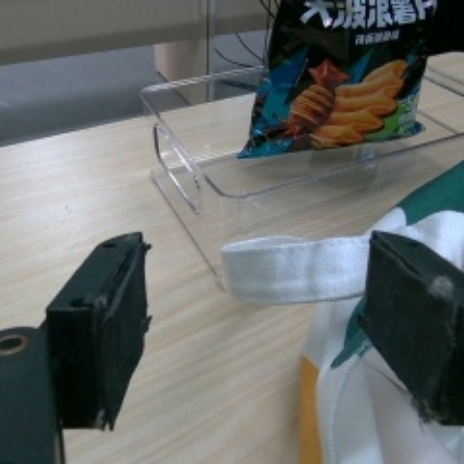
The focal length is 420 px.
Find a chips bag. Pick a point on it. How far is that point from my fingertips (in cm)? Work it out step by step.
Where the fingertips would meet: at (259, 260), depth ≈ 11.4 cm
Chips bag: at (339, 87), depth ≈ 32.7 cm
Forward = object depth - fingertip depth = 32.7 - 11.4 = 21.3 cm
Right of the fingertips ≈ 8.1 cm
Down from the fingertips ≈ -12.0 cm
Straight-line distance = √(forward² + right² + down²) = √(21.3² + 8.1² + (-12.0)²) = 25.8 cm
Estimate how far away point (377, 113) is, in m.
0.343
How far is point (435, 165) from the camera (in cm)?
39.9
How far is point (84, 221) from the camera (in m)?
0.325
